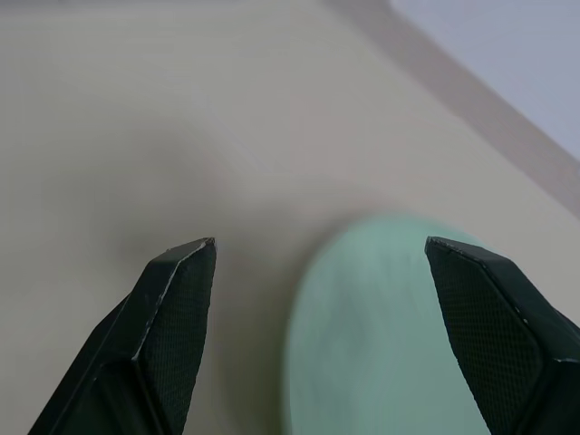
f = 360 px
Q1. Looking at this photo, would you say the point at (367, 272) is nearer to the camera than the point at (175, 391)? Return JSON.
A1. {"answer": false}

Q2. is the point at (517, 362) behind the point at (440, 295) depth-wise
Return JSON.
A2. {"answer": false}

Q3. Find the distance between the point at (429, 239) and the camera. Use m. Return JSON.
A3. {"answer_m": 0.103}

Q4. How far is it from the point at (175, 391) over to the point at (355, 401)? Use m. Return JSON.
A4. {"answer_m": 0.103}

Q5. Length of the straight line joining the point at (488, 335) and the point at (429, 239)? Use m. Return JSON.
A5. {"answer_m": 0.036}

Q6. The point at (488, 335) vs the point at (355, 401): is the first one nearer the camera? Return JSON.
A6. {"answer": true}

